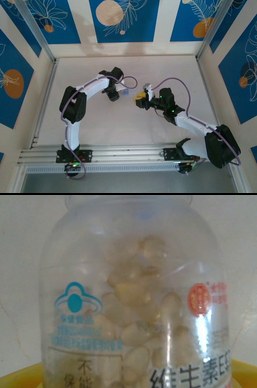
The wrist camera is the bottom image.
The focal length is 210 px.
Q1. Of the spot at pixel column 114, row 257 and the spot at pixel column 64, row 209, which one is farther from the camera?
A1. spot at pixel column 64, row 209

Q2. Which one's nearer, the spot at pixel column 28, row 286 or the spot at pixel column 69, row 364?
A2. spot at pixel column 69, row 364

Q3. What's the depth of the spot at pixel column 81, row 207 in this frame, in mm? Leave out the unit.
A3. 76

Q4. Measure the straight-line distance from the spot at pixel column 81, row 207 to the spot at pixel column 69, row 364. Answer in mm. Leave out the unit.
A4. 53

